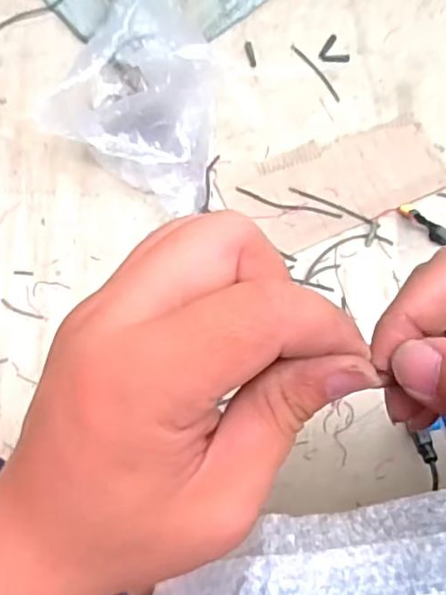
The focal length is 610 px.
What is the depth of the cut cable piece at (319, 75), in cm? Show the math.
Edge pixels: (292, 44), (339, 100)
Actual size ≈ 10.7 cm
Apparent size = √((339 - 292)² + (100 - 44)²) = 73 px
Distance from the camera = focal length × actual size / apparent size = 610 × 10.7 / 73 = 89.4 cm
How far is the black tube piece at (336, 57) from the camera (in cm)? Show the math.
Edge pixels: (318, 55), (349, 55)
Actual size ≈ 4.6 cm
Apparent size = 349 - 318 = 31 px
Distance from the camera = focal length × actual size / apparent size = 610 × 4.6 / 31 = 90.5 cm
